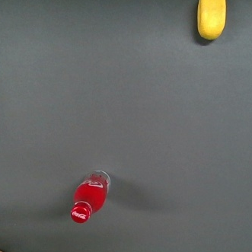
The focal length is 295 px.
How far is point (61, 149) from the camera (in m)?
0.597
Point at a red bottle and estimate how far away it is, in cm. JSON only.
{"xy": [90, 199], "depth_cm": 45.9}
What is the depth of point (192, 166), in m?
0.602
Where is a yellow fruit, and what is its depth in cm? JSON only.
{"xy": [211, 12], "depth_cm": 50.0}
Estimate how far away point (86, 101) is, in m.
0.579
